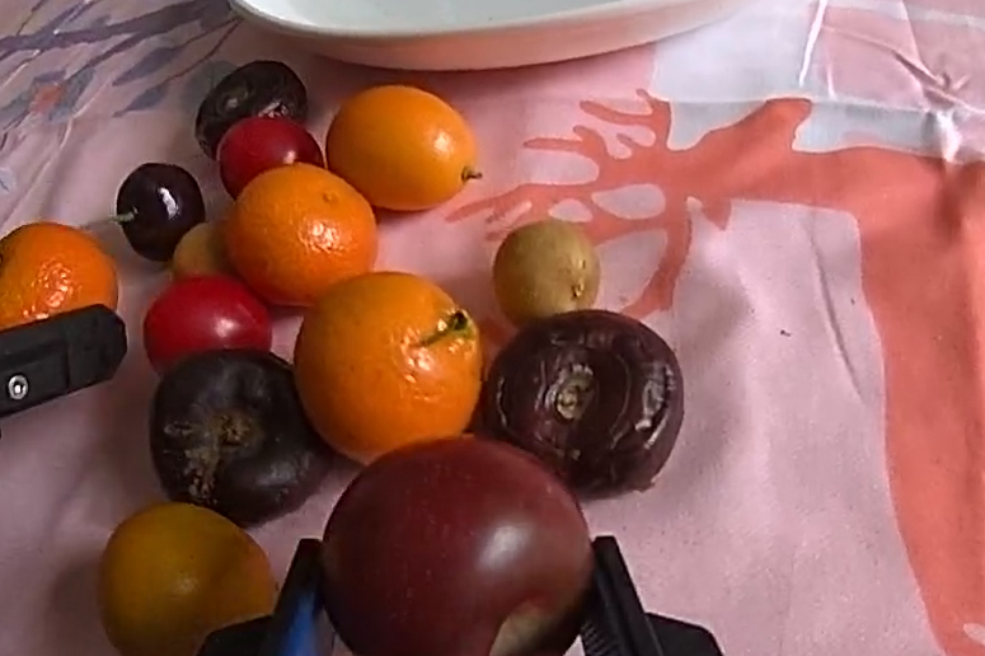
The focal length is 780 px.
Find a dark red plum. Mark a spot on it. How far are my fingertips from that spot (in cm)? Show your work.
Where the fingertips would meet: at (470, 579), depth ≈ 12.9 cm
Dark red plum: at (456, 567), depth ≈ 9.7 cm
Ahead = object depth - fingertip depth = 9.7 - 12.9 = -3.2 cm
Right of the fingertips ≈ -0.2 cm
Down from the fingertips ≈ -1.1 cm
Straight-line distance = √(ahead² + right² + down²) = √((-3.2)² + (-0.2)² + (-1.1)²) = 3.4 cm
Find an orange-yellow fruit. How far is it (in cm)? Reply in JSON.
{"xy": [181, 581], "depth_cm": 13.2}
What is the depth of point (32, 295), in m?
0.17
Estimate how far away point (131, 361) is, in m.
0.21
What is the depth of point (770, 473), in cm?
15.0
